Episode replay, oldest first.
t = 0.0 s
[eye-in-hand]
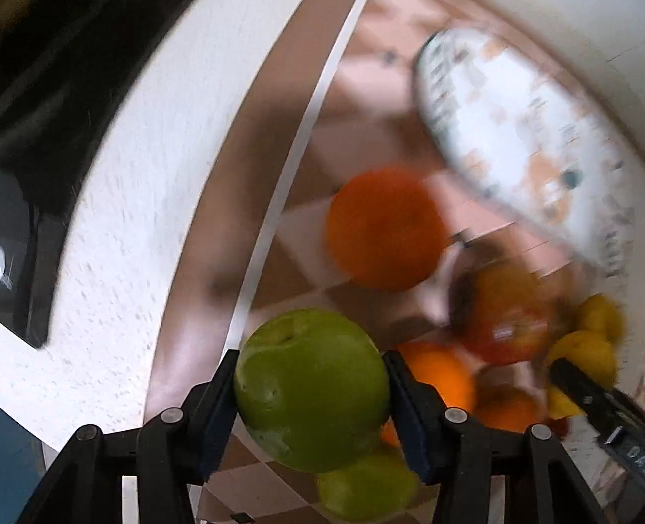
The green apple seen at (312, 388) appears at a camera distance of 8.1 cm.
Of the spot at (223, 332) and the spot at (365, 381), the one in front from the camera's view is the spot at (365, 381).
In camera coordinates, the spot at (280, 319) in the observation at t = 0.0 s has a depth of 10.0 cm.
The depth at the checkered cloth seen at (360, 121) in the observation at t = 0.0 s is 18.1 cm.
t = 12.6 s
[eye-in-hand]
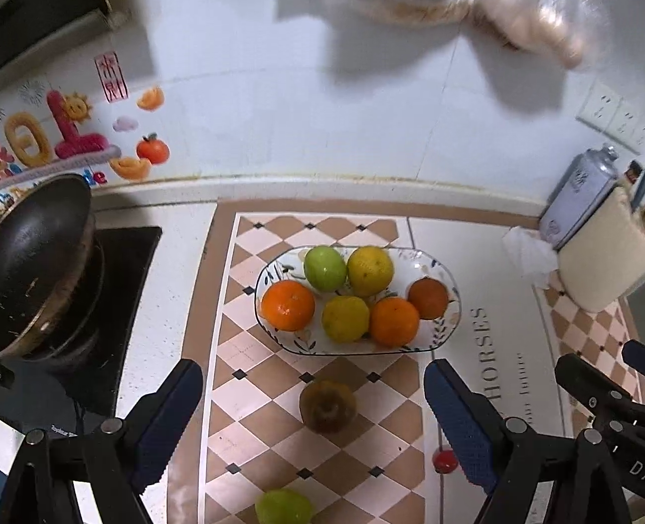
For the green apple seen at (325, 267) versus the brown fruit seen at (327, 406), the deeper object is the green apple.
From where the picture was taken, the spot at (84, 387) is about 30.7 cm away.
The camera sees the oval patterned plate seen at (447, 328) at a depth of 37.4 cm.
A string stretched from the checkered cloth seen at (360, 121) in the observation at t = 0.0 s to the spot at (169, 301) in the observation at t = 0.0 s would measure 16.0 cm.
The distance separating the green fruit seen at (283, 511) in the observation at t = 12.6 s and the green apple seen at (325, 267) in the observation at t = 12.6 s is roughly 28.5 cm.
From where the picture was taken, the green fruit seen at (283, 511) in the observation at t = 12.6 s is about 22.6 cm away.
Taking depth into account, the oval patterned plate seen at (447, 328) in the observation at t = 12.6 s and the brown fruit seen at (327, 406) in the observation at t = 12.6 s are 19.2 cm apart.
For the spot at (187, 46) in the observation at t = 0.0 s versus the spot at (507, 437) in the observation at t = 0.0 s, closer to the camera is the spot at (507, 437) in the observation at t = 0.0 s.
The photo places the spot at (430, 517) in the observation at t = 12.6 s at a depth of 25.3 cm.
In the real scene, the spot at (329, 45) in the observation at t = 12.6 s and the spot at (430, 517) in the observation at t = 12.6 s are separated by 58.5 cm, point to point.
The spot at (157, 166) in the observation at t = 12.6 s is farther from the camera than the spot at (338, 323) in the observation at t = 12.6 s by 11.1 cm.
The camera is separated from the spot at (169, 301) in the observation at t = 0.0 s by 15.9 cm.
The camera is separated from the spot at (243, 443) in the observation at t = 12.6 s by 30.1 cm.
